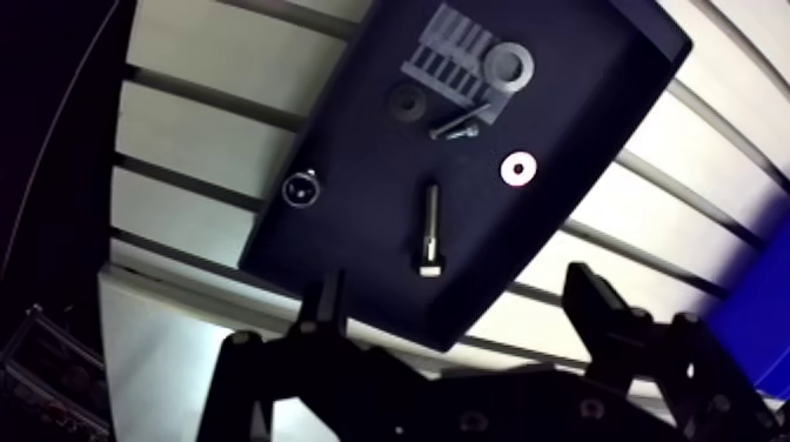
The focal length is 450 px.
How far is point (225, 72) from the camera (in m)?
0.193
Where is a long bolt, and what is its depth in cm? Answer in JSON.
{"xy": [432, 229], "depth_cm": 22.0}
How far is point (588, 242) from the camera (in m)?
0.249
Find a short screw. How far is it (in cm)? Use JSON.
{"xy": [470, 132], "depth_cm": 19.7}
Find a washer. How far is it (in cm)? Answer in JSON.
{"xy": [516, 171], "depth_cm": 21.5}
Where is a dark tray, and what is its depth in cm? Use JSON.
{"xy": [352, 176], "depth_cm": 21.6}
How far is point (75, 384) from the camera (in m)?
1.474
